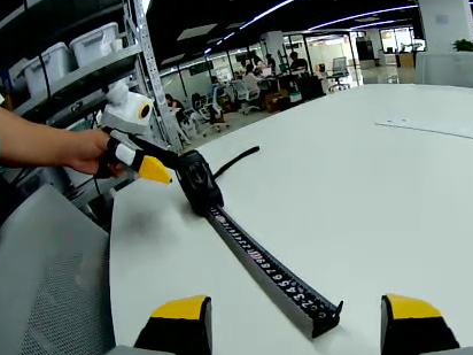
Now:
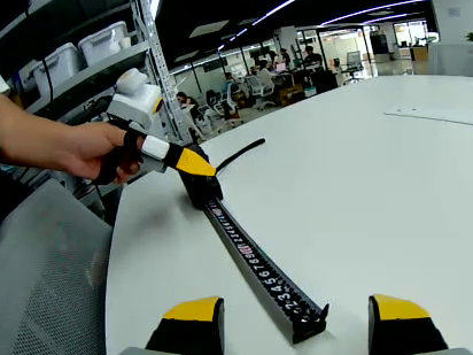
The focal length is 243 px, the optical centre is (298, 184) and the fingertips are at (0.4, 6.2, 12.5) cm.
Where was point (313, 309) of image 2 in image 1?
[327, 307]
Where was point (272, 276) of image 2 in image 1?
[285, 278]
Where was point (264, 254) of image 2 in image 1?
[274, 259]
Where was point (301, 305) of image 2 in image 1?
[316, 303]
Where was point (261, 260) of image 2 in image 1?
[272, 264]
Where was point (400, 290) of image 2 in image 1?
[407, 290]
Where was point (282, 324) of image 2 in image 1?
[300, 321]
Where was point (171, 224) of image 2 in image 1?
[172, 230]
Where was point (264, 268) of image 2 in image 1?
[276, 271]
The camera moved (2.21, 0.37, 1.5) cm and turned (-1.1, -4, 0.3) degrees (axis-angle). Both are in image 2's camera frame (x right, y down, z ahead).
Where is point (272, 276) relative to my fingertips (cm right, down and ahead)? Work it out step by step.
Match in image 1: (285, 278)
Lens distortion: small
With the camera's turn undone = (285, 278) rotated by (1.1, 4, -0.3) degrees = (302, 273)
Disparity in x = 302 - 272 = 30 px
Pixels from centre = 302 - 298 = 4 px
Depth = (focal length · move right - pixels from centre · move ahead) / disparity = (243 · 2.21 - 4 · 1.5) / 30 = (537.03 - 6) / 30 = 531.03 / 30 = 17.7 cm
Right of the camera ≈ -2.0 cm
Down from the camera ≈ 7.1 cm
From the fingertips = (right, down, depth) - fingertips = (-2.0, 7.1, 17.7) - (0.4, 6.2, 12.5) = (-2.4, 0.9, 5.2) cm
Would the fingertips close on that exact spot? no
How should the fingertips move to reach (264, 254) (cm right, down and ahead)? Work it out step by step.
Match in image 1: (274, 259)
Lens distortion: small
With the camera's turn undone = (274, 259) rotated by (1.1, 4, -0.3) degrees = (292, 254)
Disparity in x = 292 - 264 = 28 px
Pixels from centre = 292 - 298 = -6 px
Depth = (focal length · move right - pixels from centre · move ahead) / disparity = (243 · 2.21 - (-6) · 1.5) / 28 = (537.03 - (-9)) / 28 = 546.03 / 28 = 19.5 cm
Right of the camera ≈ -2.8 cm
Down from the camera ≈ 5.9 cm
From the fingertips = (right, down, depth) - fingertips = (-2.8, 5.9, 19.5) - (0.4, 6.2, 12.5) = (-3.2, -0.3, 7.0) cm
Would the fingertips close on that exact spot? no
